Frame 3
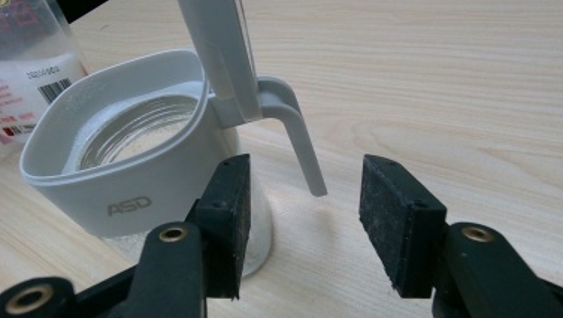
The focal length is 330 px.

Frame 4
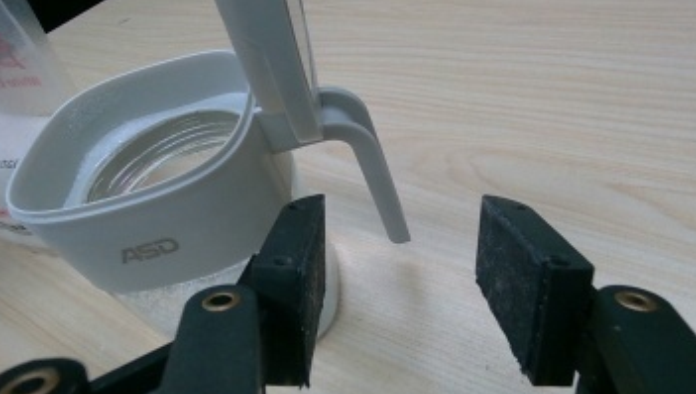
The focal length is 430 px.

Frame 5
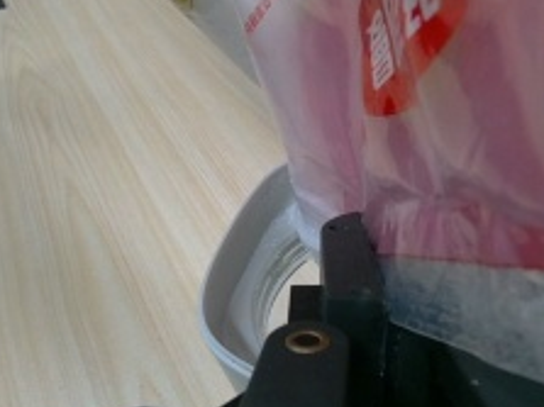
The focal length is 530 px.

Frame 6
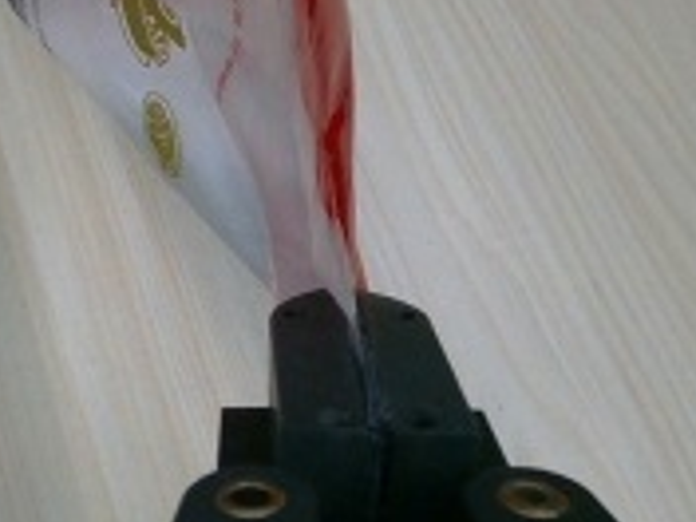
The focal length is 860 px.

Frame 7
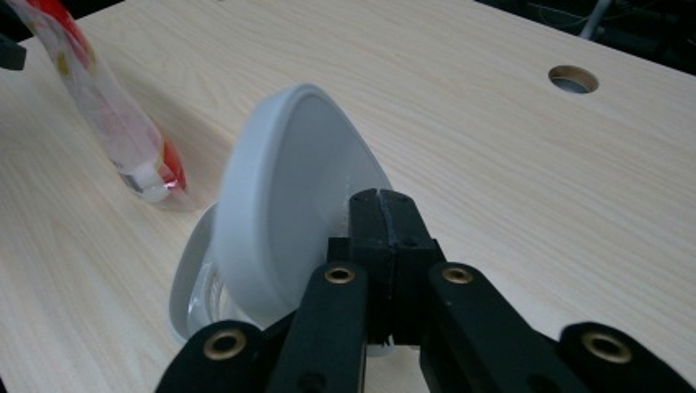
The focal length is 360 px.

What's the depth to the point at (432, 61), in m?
0.398

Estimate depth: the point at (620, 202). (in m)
0.283

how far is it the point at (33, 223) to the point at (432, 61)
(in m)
0.405

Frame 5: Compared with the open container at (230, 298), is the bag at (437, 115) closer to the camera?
yes

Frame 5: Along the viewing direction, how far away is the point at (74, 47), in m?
0.444

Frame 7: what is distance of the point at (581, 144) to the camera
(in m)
0.320

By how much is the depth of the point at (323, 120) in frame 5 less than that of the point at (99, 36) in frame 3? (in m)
0.364

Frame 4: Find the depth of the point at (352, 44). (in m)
0.361

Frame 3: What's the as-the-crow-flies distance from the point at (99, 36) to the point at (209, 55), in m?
0.515

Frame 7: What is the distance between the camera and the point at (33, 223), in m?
0.285

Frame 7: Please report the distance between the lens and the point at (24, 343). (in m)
0.231

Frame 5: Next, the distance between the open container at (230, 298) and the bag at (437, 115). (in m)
0.088

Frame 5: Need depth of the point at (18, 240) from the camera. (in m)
0.312

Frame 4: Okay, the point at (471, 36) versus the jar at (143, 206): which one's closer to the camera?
jar at (143, 206)

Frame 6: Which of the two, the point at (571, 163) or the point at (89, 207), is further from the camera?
point at (571, 163)

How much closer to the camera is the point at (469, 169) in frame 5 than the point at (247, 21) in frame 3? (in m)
0.340

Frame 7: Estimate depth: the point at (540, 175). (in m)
0.300

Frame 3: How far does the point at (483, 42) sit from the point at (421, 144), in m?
0.132

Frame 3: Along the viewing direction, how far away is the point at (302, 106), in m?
0.272

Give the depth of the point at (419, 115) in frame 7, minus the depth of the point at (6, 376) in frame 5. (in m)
0.093

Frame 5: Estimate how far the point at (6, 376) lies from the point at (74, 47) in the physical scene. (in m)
0.282

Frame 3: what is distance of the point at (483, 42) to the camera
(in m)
0.276

